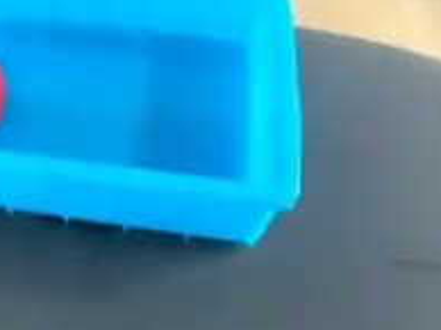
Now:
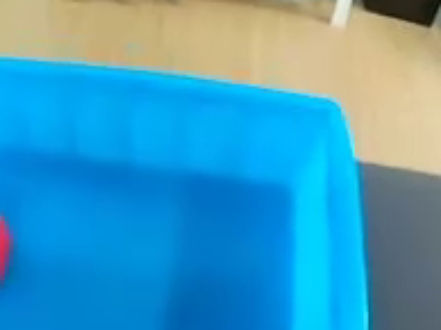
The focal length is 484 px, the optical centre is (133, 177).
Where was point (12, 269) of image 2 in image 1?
[9, 113]
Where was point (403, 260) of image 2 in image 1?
[353, 111]
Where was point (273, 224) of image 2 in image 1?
[234, 75]
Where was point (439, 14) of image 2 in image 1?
out of view
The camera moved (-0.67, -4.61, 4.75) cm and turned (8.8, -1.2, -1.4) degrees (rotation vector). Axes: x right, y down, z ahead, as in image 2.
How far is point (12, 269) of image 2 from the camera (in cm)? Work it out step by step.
In image 1: (9, 113)
Lens distortion: small
Corrected for the turn = (9, 113) rotated by (-8.8, 1.2, 1.4) degrees = (21, 185)
Shift in y = 185 - 269 = -84 px
Pixels from centre = 185 - 177 = 8 px
Depth = (focal length * move down - pixels from centre * move ahead) / shift = (484 * (-4.61) - 8 * 4.75) / (-84) = (-2231.24 - 38) / (-84) = -2269.24 / (-84) = 27.0 cm
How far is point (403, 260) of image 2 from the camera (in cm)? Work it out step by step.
In image 1: (353, 111)
Lens distortion: too large to triangulate
Depth by eye ~ 26.2 cm
